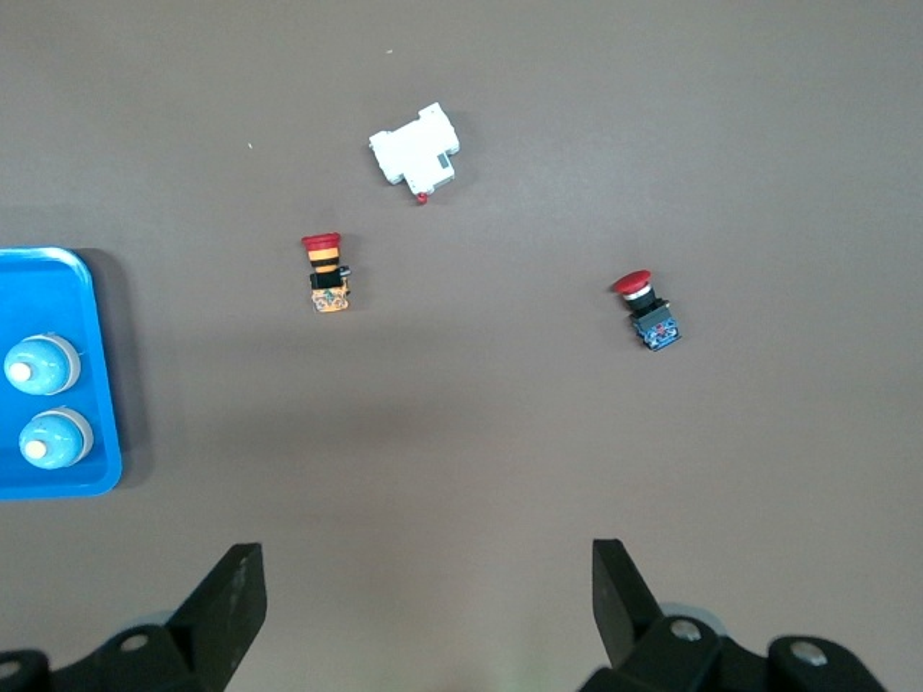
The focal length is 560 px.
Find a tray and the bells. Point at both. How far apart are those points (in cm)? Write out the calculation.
Tray: at (103, 375), depth ≈ 56.7 cm
Bells: at (39, 366), depth ≈ 55.6 cm
Gap in the image plane ≈ 5.8 cm
Depth gap = 56.7 − 55.6 = 1.1 cm
Total distance = √(gap in the image plane² + depth gap²) = √(5.8² + 1.1²) = 5.9 cm
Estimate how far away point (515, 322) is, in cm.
58.7
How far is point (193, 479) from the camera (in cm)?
61.9
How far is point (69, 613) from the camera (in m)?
0.649
